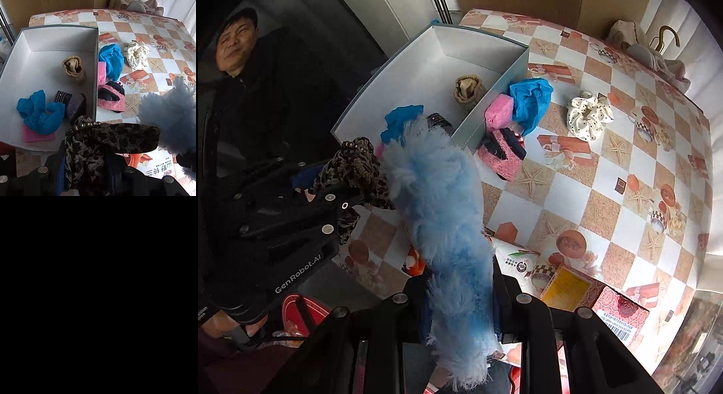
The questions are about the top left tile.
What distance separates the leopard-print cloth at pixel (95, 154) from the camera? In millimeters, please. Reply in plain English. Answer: Relative to the camera, the leopard-print cloth at pixel (95, 154) sits at a depth of 94 millimeters.
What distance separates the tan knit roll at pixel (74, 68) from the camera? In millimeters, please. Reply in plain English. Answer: Relative to the camera, the tan knit roll at pixel (74, 68) sits at a depth of 290 millimeters.
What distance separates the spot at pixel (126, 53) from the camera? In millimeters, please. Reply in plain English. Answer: Relative to the camera, the spot at pixel (126, 53) sits at a depth of 378 millimeters.
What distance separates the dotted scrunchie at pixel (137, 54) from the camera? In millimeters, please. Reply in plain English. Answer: Relative to the camera, the dotted scrunchie at pixel (137, 54) sits at a depth of 389 millimeters.
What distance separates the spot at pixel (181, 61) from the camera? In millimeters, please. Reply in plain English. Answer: Relative to the camera, the spot at pixel (181, 61) sits at a depth of 438 millimeters.
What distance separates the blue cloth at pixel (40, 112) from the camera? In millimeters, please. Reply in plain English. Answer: Relative to the camera, the blue cloth at pixel (40, 112) sits at a depth of 249 millimeters.
